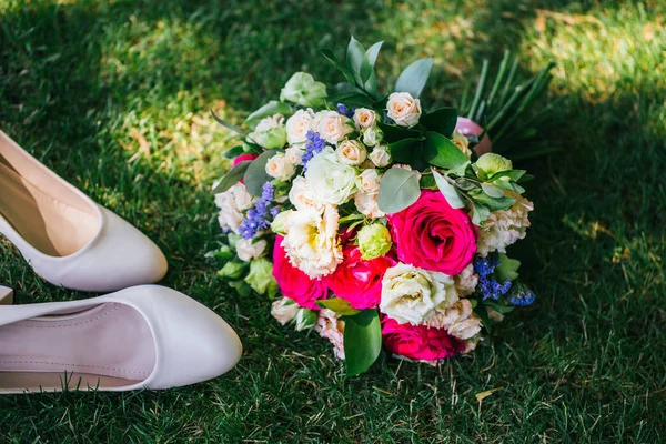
I want to know how far the purple statice flower @ (260, 213) is from the camera. (Unit: cm) -> I'd estimate 89.1cm.
width of the bridal bouquet @ (379, 211)? (Unit: cm) -> Best guess: 25.4cm.
How wide is the red-pink rose @ (434, 234) from the gripper's point of view? (Unit: cm) -> I'd estimate 7.3cm.
How about the green flower bud @ (304, 90), does it exceed 6cm across? Reply YES or NO. -> NO
What's the distance to the red-pink rose @ (434, 234) from the camera position? (Unit: cm) -> 81.5cm.
With the gripper opened to 4.4cm, will the white rose @ (415, 293) fit between the fingers? Reply YES or NO. -> NO
